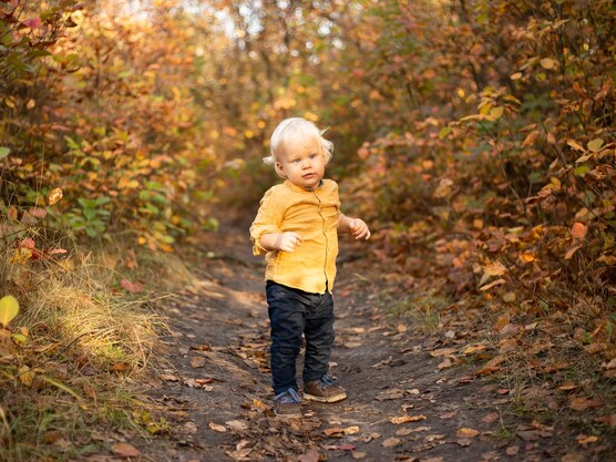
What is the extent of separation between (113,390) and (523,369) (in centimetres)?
220

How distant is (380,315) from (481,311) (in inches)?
45.4

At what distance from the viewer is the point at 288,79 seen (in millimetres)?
14768

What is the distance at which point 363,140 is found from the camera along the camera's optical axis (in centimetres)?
1157

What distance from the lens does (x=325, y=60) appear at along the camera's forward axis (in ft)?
44.6

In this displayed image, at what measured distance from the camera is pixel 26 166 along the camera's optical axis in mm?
4959

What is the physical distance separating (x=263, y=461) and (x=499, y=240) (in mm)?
2531

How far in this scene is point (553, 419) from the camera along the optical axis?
3.16 meters

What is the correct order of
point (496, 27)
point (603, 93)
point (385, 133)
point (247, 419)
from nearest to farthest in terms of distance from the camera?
point (247, 419), point (603, 93), point (496, 27), point (385, 133)

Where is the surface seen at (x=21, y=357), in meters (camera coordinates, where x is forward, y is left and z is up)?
(3.15, 1.37, -0.60)

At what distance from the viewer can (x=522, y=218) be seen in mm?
5788

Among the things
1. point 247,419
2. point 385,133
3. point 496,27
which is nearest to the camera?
point 247,419

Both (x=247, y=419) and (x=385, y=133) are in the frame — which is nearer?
(x=247, y=419)

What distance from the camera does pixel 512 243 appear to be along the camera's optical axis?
4.93m

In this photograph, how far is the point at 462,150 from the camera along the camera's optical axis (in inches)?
282

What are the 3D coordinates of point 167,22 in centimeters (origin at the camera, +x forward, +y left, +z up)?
(870, 184, 273)

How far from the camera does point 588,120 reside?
16.8ft

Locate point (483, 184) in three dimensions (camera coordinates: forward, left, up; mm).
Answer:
(6885, -1806, 479)

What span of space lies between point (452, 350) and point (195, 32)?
12.7 metres

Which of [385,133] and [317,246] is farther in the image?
[385,133]

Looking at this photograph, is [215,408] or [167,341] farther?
[167,341]

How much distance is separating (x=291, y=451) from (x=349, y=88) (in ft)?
27.9

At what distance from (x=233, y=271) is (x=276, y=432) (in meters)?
4.88
